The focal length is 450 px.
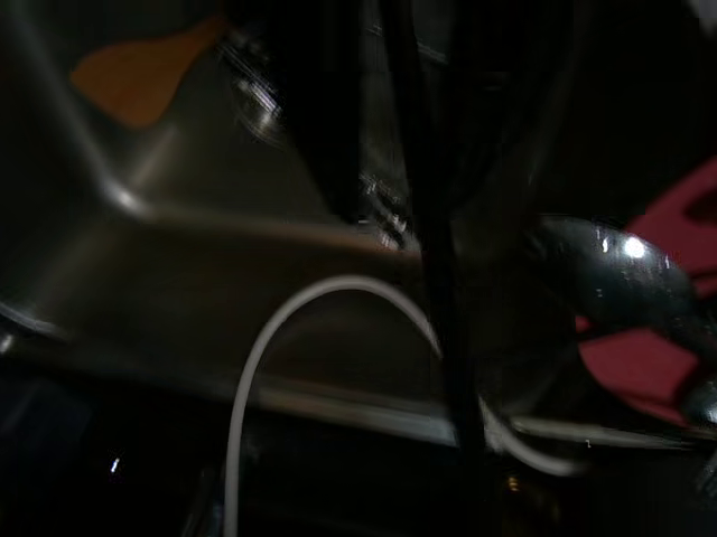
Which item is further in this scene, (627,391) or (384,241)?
(384,241)

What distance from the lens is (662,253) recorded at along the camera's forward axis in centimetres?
14.9

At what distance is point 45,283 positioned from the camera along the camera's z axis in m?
0.429

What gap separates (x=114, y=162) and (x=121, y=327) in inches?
7.33

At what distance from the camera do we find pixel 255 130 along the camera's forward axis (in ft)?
1.444

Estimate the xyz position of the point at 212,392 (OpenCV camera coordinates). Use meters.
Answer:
(-0.135, 0.110, 0.413)

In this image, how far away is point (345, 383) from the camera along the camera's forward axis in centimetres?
40.5

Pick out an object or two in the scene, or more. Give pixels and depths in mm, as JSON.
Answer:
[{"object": "spoon", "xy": [611, 281], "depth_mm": 152}]

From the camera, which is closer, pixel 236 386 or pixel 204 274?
pixel 236 386

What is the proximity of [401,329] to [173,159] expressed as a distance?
310 mm

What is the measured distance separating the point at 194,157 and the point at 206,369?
23.0 cm

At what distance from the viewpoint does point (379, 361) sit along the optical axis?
1.362ft

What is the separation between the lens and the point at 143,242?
504 mm

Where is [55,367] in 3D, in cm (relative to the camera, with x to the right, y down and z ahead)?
(-29.8, 9.1, 43.2)

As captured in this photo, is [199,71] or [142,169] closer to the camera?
[199,71]

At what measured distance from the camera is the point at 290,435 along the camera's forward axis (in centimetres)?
42.4

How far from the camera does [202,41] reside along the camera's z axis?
15.06 inches

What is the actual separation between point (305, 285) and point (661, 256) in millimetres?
358
